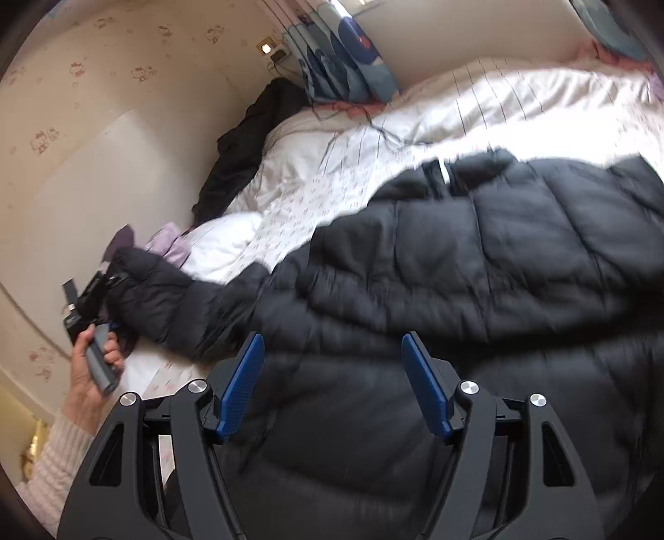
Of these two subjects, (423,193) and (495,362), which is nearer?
(495,362)

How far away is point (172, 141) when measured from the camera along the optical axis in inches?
30.77

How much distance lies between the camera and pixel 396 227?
0.238 meters

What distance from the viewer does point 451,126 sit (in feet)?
1.362

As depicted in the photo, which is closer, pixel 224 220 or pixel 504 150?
pixel 504 150

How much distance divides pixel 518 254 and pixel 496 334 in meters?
0.063

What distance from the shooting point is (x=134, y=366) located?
1.173 ft

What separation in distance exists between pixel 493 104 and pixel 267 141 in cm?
66.9

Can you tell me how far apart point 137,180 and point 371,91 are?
0.874m

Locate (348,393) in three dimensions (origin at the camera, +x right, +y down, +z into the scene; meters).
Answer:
(0.013, 0.088, 0.168)

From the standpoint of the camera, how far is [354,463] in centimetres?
12.7

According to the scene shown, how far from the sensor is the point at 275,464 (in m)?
0.150

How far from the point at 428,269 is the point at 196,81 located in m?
1.294

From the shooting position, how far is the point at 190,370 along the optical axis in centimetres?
34.3

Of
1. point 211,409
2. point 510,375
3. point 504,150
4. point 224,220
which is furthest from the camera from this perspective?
point 224,220

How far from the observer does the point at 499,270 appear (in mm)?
157

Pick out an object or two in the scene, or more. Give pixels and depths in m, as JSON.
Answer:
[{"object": "white bed", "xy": [518, 99], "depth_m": 0.317}]

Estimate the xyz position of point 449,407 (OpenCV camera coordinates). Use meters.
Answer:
(0.038, 0.043, 0.066)
